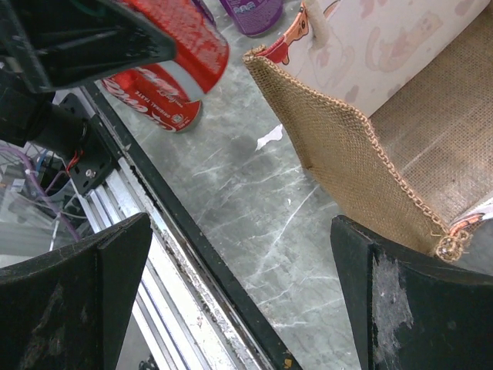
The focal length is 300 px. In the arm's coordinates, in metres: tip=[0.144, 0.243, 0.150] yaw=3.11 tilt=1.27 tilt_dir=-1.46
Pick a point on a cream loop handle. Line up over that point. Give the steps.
Cream loop handle: at (317, 19)
Where the gripper would land: (316, 251)
Error right in the picture ≈ 0.045 m
Error up in the picture ≈ 0.104 m
Picture right, in the arm's axes = (cos(yaw), sin(yaw)) = (cos(3.11), sin(3.11)) = (-1.000, 0.032)
Picture up, in the arm's axes = (-sin(yaw), cos(yaw)) = (-0.032, -1.000)
Move = error right × picture right + error up × picture up = 0.045 × (-1.000, 0.032) + 0.104 × (-0.032, -1.000) = (-0.048, -0.103) m
Goal = tip + move = (0.144, 0.243) + (-0.048, -0.103) = (0.096, 0.140) m
Length of the move = √((-0.048)² + (-0.103)²) = 0.114 m
Already lined up (within 0.02 m)? 0.114 ≥ 0.02, so no
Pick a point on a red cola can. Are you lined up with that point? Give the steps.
Red cola can: at (175, 115)
Where the gripper would land: (316, 251)
Error right in the picture ≈ -0.142 m
Error up in the picture ≈ 0.157 m
Picture right, in the arm's axes = (cos(yaw), sin(yaw)) = (cos(3.11), sin(3.11)) = (-1.000, 0.032)
Picture up, in the arm's axes = (-sin(yaw), cos(yaw)) = (-0.032, -1.000)
Move = error right × picture right + error up × picture up = -0.142 × (-1.000, 0.032) + 0.157 × (-0.032, -1.000) = (0.137, -0.162) m
Goal = tip + move = (0.144, 0.243) + (0.137, -0.162) = (0.281, 0.081) m
Length of the move = √(0.137² + (-0.162)²) = 0.212 m
Lined up (within 0.02 m)? 0.212 ≥ 0.02, so no
